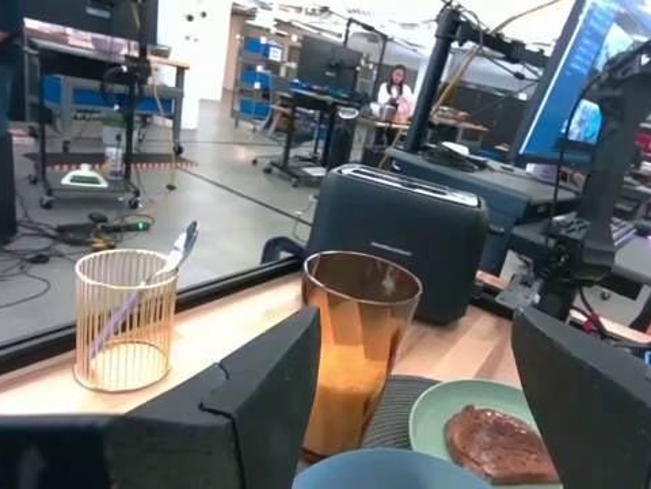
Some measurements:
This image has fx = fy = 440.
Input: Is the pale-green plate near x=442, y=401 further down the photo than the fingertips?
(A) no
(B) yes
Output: (B) yes
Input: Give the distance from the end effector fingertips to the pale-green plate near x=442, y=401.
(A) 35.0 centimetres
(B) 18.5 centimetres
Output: (A) 35.0 centimetres
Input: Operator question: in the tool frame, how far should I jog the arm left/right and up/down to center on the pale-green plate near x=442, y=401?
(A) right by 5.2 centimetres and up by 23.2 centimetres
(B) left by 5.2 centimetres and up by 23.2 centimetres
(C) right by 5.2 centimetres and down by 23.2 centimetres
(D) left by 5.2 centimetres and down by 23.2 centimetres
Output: (C) right by 5.2 centimetres and down by 23.2 centimetres
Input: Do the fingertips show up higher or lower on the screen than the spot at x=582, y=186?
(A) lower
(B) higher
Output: (A) lower
